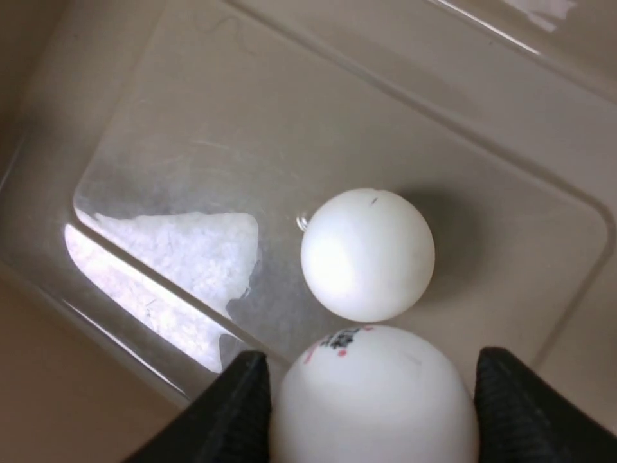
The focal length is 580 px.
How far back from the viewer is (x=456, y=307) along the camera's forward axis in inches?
7.40

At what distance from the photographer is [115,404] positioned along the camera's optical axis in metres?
0.20

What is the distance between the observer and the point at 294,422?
102 mm

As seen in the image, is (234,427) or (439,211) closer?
(234,427)

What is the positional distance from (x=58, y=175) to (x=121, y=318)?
61 mm

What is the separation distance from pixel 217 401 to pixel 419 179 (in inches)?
4.69

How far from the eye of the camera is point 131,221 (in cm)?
22.3

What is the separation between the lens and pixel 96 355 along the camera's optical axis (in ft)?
0.72

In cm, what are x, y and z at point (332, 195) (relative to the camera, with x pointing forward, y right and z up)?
(20.1, 0.8, 1.3)

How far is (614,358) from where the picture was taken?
0.17m

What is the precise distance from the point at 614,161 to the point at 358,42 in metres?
0.09

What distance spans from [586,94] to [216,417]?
15.1 cm

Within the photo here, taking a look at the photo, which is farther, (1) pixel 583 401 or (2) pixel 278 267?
(2) pixel 278 267

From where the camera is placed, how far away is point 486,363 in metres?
0.10

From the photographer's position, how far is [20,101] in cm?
23.1

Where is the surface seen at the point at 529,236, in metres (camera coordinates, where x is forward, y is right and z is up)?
(0.181, 0.070, -0.002)

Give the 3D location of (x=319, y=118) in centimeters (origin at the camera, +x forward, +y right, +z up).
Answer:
(20.3, 0.4, 3.9)

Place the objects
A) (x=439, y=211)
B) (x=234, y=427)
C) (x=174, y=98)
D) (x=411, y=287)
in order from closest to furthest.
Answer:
1. (x=234, y=427)
2. (x=411, y=287)
3. (x=439, y=211)
4. (x=174, y=98)

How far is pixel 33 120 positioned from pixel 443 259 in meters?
0.17

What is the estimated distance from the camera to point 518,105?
183 millimetres

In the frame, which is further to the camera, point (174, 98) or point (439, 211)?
point (174, 98)

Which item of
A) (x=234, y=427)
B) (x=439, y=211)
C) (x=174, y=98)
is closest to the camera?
(x=234, y=427)
